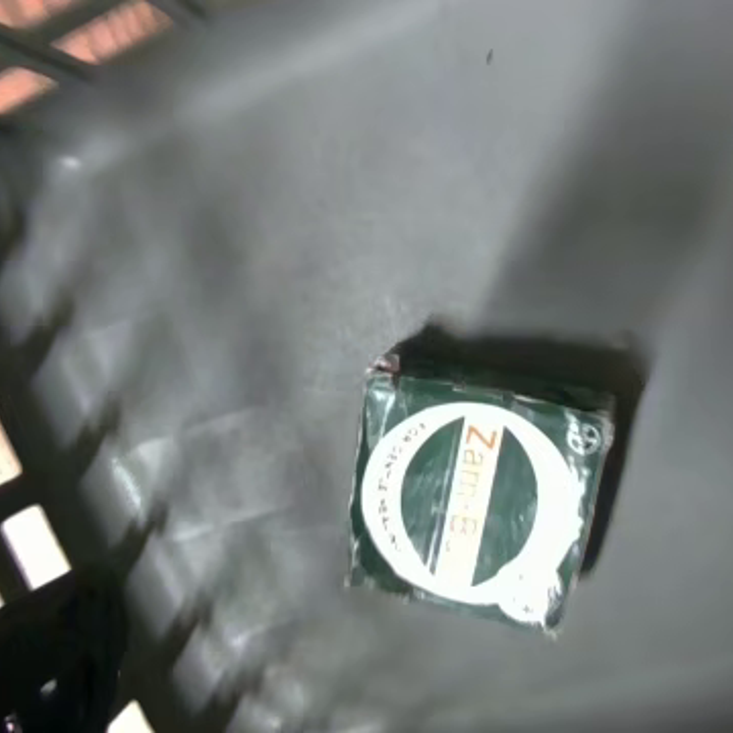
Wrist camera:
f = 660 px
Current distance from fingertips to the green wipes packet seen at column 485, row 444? 2.8 inches
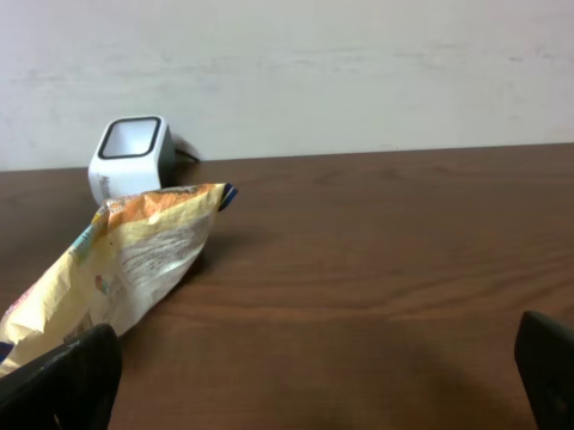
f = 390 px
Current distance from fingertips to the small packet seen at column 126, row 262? 10.0 inches
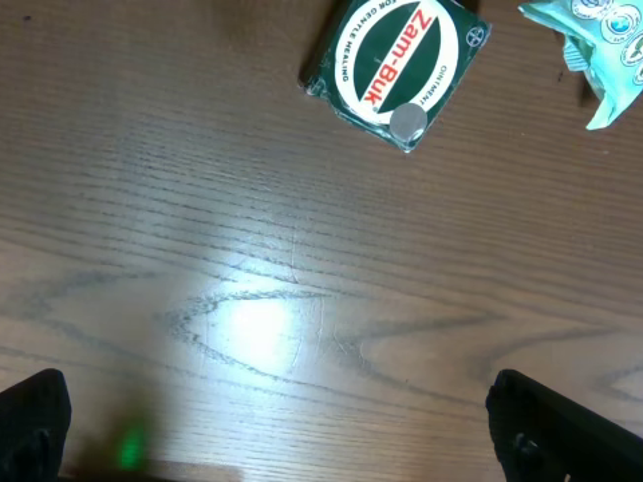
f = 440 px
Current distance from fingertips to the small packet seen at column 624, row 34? 7.9 inches
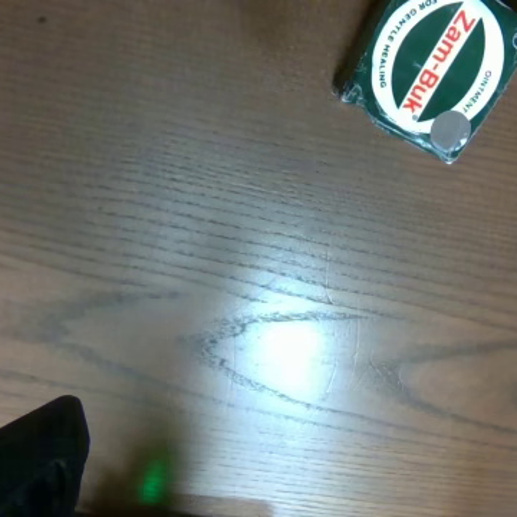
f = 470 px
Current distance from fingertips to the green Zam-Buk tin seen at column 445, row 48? 6.3 inches
